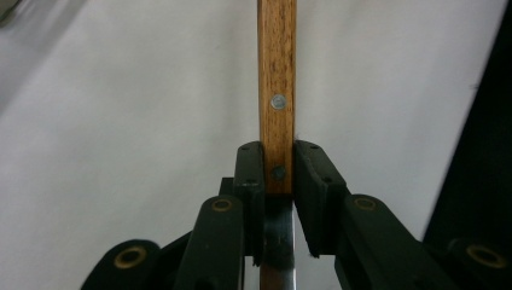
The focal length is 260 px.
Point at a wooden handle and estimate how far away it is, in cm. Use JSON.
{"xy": [271, 91], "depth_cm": 8.7}
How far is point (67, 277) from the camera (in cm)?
12.1
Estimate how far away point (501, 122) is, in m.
0.156
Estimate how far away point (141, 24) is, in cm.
14.2
